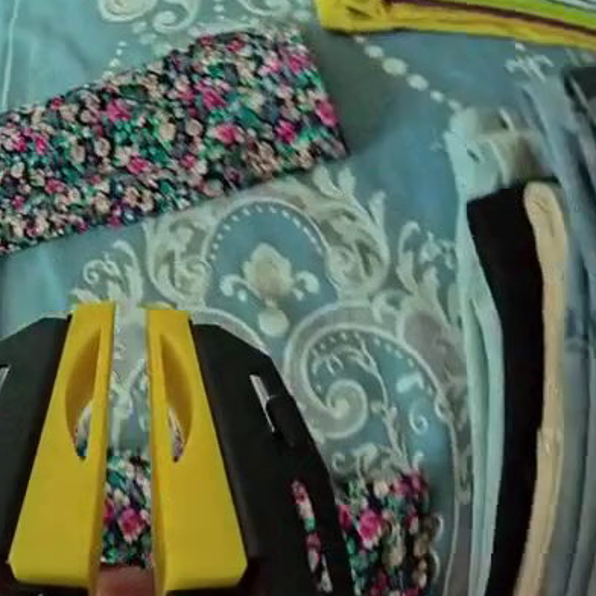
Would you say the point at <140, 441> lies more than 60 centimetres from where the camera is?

nope

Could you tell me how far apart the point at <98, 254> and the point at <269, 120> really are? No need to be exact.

about 15 centimetres

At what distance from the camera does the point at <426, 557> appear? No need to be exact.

about 24 centimetres

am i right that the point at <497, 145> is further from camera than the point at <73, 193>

nope

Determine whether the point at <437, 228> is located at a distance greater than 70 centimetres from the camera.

nope

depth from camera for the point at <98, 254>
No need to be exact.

about 28 centimetres

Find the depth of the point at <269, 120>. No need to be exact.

about 28 centimetres

